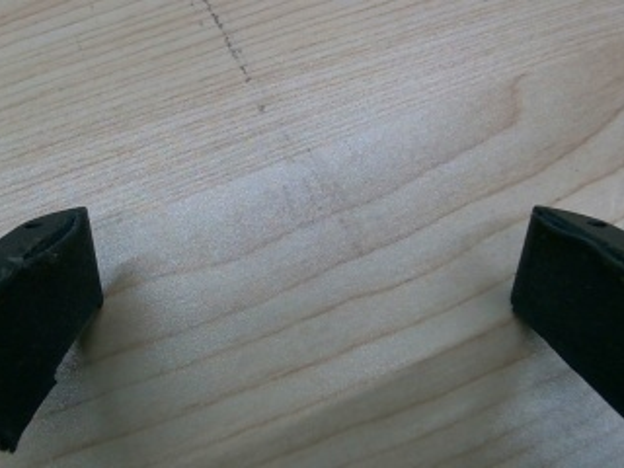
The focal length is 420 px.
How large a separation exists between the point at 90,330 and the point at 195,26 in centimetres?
9.2

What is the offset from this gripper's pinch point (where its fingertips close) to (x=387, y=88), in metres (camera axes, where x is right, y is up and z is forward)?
(0.025, 0.036, 0.014)

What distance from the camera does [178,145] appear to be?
0.357ft

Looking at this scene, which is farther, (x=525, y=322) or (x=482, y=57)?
(x=482, y=57)

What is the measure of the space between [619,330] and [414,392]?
0.04 meters

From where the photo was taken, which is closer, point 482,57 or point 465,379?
point 465,379

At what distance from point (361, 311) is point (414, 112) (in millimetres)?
58

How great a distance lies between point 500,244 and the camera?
106 millimetres

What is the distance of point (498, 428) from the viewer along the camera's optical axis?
90mm

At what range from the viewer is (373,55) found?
12.6cm

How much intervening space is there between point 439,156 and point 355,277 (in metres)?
0.04

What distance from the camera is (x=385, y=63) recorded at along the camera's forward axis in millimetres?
125

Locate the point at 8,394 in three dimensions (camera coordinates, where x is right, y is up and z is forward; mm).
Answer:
(-44, -23, 57)

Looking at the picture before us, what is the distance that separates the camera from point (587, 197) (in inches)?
4.46

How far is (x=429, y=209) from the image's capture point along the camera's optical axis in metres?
0.11

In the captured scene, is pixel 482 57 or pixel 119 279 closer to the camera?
pixel 119 279

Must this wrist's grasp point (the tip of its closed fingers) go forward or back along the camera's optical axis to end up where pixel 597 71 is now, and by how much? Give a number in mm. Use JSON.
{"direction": "forward", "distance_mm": 22}

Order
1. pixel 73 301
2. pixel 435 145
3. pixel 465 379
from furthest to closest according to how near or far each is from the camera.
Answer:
pixel 435 145 > pixel 465 379 > pixel 73 301

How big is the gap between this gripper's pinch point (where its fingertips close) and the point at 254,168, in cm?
1.6

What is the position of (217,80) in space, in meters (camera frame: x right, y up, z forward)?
(-0.027, 0.043, 0.118)

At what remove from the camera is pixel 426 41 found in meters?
0.13

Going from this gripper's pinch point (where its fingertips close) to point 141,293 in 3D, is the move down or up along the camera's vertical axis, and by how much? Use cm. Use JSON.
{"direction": "down", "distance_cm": 1.8}

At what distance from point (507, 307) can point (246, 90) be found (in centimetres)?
8.6

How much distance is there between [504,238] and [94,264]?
0.09 meters

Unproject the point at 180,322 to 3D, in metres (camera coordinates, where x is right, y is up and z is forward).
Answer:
(-0.029, -0.020, 0.092)

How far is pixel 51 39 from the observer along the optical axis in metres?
0.12

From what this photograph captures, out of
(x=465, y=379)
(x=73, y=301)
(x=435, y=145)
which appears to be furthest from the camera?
(x=435, y=145)
